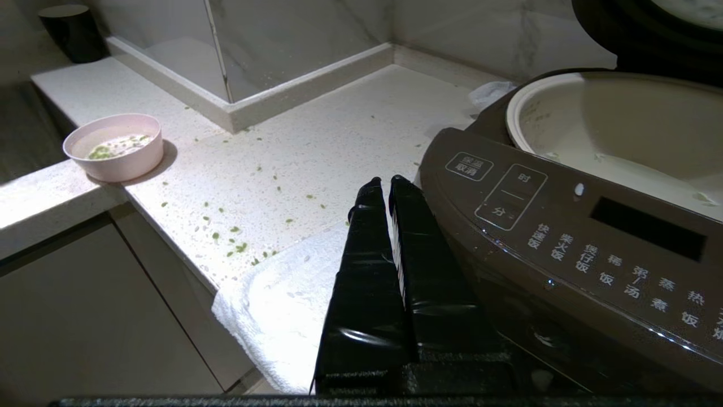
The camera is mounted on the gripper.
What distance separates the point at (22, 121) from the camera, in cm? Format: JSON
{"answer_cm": 74.4}

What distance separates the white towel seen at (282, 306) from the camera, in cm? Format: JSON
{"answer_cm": 34.4}

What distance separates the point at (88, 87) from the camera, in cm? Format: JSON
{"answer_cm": 68.5}

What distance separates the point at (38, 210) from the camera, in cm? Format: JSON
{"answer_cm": 44.4}

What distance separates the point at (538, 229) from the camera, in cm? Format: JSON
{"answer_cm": 17.0}

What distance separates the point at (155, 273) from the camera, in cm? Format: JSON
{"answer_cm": 62.4}

